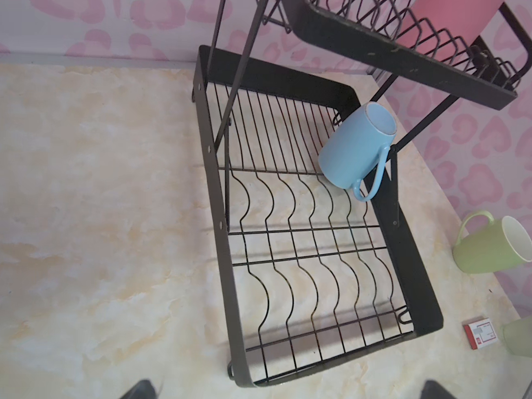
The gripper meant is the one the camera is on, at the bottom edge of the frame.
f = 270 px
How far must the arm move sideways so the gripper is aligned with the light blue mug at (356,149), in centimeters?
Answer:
10.1 to the right
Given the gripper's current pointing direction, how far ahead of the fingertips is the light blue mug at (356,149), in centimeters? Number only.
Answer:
34.2
